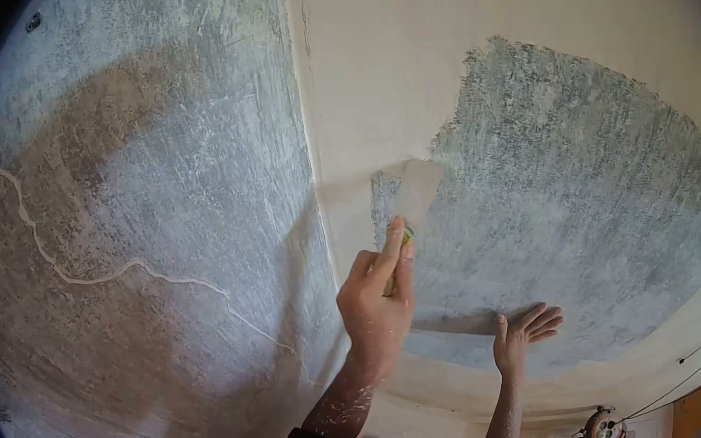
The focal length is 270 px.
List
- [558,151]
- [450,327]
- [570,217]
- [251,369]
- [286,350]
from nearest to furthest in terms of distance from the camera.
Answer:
[558,151] → [570,217] → [251,369] → [286,350] → [450,327]

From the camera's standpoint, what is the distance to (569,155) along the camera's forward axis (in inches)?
8.03

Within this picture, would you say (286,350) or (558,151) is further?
(286,350)

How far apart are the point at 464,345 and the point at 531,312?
22.9 centimetres

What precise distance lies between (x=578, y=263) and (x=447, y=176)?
22.9 centimetres

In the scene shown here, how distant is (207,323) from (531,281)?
42.6cm

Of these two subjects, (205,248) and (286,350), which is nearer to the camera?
(205,248)

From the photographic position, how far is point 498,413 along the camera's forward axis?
0.342m

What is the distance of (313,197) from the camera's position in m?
0.382

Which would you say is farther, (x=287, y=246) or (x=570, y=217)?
(x=287, y=246)

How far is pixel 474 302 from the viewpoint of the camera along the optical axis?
0.416 meters

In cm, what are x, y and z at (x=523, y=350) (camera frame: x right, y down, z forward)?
(31.6, 23.7, 37.8)

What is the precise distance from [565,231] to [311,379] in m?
0.551

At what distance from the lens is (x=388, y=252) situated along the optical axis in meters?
0.269

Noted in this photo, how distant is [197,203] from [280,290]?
190 mm

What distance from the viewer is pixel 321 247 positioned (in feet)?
1.448

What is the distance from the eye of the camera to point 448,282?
409 mm

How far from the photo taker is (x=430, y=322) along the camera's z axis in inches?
20.51

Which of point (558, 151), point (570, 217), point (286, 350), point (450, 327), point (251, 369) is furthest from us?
point (450, 327)

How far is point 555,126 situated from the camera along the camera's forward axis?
0.642 feet

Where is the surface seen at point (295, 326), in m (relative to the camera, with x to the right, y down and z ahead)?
(-0.092, 0.174, 0.412)

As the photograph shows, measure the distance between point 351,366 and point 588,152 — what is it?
35.3cm

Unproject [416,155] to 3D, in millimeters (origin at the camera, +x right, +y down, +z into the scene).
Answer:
(72, -72, 289)
